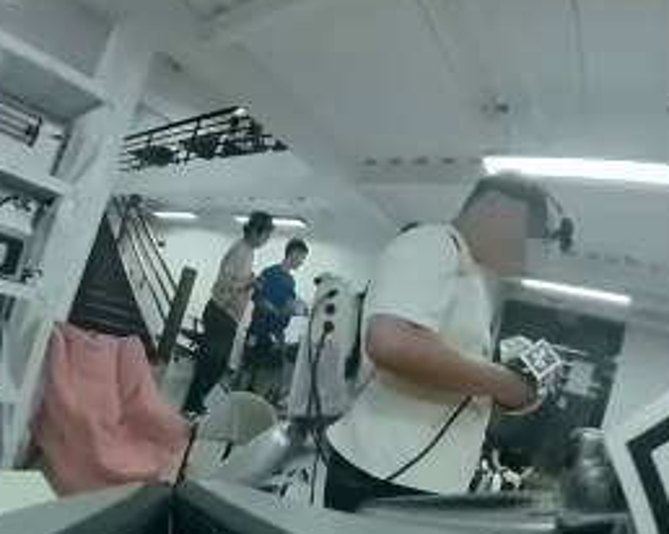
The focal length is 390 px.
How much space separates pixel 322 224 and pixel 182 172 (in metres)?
2.331

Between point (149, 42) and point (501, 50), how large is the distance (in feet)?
6.586

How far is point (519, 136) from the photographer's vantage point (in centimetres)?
295.4

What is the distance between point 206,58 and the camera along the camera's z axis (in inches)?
93.43

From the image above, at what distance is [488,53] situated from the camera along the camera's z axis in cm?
224.7

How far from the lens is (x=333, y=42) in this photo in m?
2.431

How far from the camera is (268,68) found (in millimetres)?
2790

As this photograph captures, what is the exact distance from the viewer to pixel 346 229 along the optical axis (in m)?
5.478

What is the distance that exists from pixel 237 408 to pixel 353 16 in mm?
2277

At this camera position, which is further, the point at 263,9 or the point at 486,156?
the point at 486,156

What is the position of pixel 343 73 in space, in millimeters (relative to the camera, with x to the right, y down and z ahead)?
(127, -1347, 2741)

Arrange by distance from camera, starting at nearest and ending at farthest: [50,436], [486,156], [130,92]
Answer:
1. [50,436]
2. [130,92]
3. [486,156]

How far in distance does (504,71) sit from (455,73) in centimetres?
30.2

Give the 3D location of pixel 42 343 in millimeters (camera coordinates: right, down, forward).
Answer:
(-1061, 289, 1156)

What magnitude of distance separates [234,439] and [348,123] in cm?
266.2

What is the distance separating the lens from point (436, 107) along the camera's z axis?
2909mm

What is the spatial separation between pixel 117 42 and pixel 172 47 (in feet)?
1.321

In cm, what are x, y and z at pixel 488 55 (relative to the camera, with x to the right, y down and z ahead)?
(95.5, -119.2, 227.1)

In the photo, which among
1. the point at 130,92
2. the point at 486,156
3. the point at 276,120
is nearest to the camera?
the point at 130,92

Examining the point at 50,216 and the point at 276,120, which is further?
the point at 276,120

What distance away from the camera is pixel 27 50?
3.317 ft

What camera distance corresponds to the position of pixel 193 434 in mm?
1632

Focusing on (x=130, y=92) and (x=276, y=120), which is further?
(x=276, y=120)
